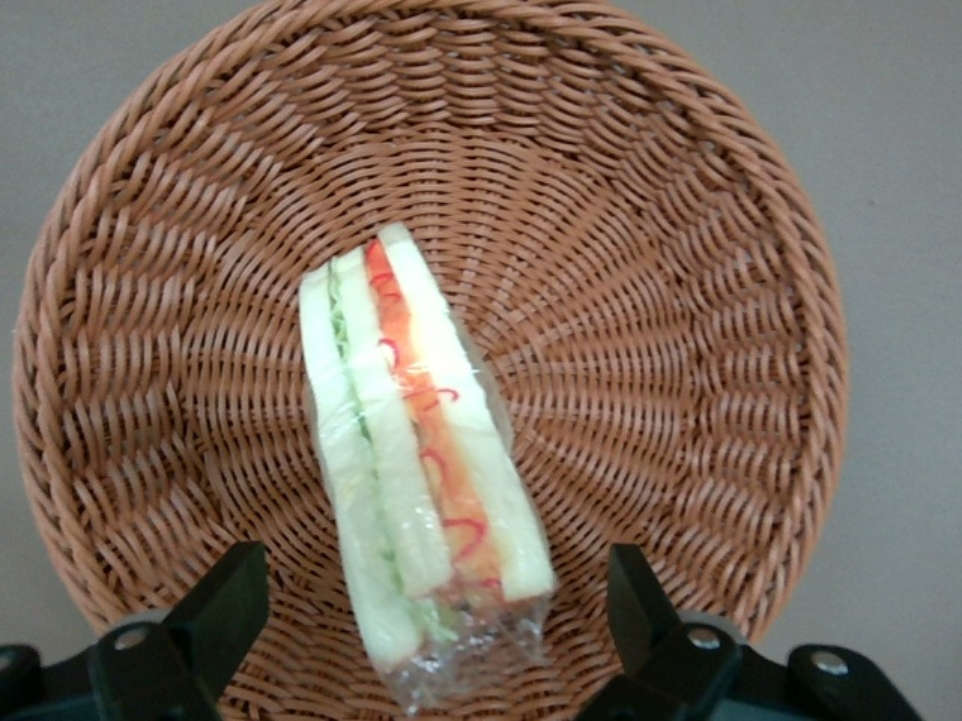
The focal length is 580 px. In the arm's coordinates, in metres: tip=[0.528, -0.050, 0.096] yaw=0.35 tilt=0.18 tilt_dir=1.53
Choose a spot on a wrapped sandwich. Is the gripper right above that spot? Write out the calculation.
Wrapped sandwich: at (415, 467)
Going straight down, the gripper lands at: (441, 554)
Gap right in the picture ≈ -0.007 m
Gap up in the picture ≈ 0.026 m
Picture right, in the arm's axes = (cos(yaw), sin(yaw)) = (cos(0.35), sin(0.35)) = (0.939, 0.343)
Picture up, in the arm's axes = (-sin(yaw), cos(yaw)) = (-0.343, 0.939)
Move = gap right × picture right + gap up × picture up = -0.007 × (0.939, 0.343) + 0.026 × (-0.343, 0.939) = (-0.015, 0.022) m
New position = tip + move = (0.528, -0.050) + (-0.015, 0.022) = (0.513, -0.028) m
Length of the move = √((-0.015)² + 0.022²) = 0.027 m
Lined up (within 0.02 m)? 0.027 ≥ 0.02, so no
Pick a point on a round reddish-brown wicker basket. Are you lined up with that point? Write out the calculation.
Round reddish-brown wicker basket: at (662, 272)
Going straight down, the gripper lands at: (441, 554)
Gap right in the picture ≈ 0.094 m
Gap up in the picture ≈ 0.092 m
Picture right, in the arm's axes = (cos(yaw), sin(yaw)) = (cos(0.35), sin(0.35)) = (0.939, 0.343)
Picture up, in the arm's axes = (-sin(yaw), cos(yaw)) = (-0.343, 0.939)
Move = gap right × picture right + gap up × picture up = 0.094 × (0.939, 0.343) + 0.092 × (-0.343, 0.939) = (0.057, 0.119) m
New position = tip + move = (0.528, -0.050) + (0.057, 0.119) = (0.585, 0.069) m
Length of the move = √(0.057² + 0.119²) = 0.132 m
Lined up (within 0.02 m)? 0.132 ≥ 0.02, so no
